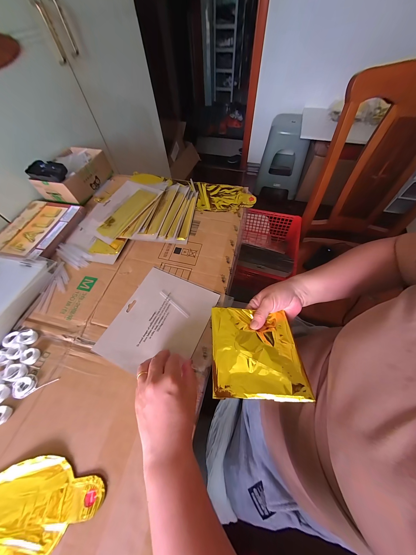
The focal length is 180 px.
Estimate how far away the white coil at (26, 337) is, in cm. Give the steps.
Edges: (16, 337), (38, 337)
True span: about 4.1 cm
Span in pixels = 38 - 16 = 22 px
Distance = focal length * true span / span in pixels = 180 * 4.1 / 22 = 33.5 cm
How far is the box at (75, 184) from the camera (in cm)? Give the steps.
Edges: (44, 199), (104, 152)
True span: about 22.8 cm
Span in pixels = sqrt((104 - 44)^2 + (199 - 152)^2) = 76 px
Distance = focal length * true span / span in pixels = 180 * 22.8 / 76 = 54.0 cm
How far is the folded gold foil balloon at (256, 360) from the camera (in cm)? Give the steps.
Edges: (212, 395), (313, 395)
True span: about 16.6 cm
Span in pixels = 313 - 212 = 101 px
Distance = focal length * true span / span in pixels = 180 * 16.6 / 101 = 29.6 cm
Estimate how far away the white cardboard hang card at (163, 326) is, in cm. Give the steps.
Edges: (180, 278), (131, 373)
True span: about 20.3 cm
Span in pixels = sqrt((180 - 131)^2 + (373 - 278)^2) = 107 px
Distance = focal length * true span / span in pixels = 180 * 20.3 / 107 = 34.1 cm
